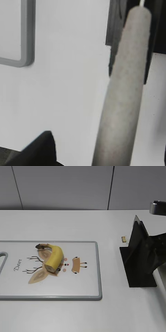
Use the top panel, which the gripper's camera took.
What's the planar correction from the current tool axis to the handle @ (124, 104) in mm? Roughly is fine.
Move the gripper 5 mm right and 33 mm up.
